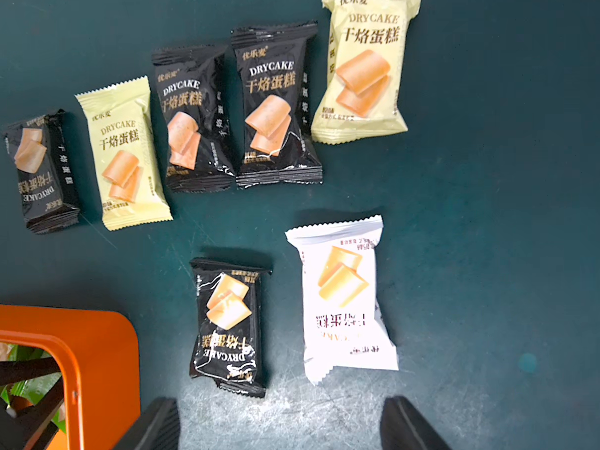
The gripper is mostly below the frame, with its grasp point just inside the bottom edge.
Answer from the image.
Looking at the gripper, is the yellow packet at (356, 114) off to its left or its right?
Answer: right
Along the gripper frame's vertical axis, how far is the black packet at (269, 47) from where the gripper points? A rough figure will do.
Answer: 92mm up
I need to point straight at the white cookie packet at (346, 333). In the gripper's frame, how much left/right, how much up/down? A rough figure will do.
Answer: 48mm right and 49mm down
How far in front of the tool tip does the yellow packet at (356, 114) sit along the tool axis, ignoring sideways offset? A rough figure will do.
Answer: 136mm
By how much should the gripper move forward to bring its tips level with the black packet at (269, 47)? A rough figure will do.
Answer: 164mm
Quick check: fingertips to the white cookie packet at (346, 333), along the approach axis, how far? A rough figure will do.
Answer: 90mm
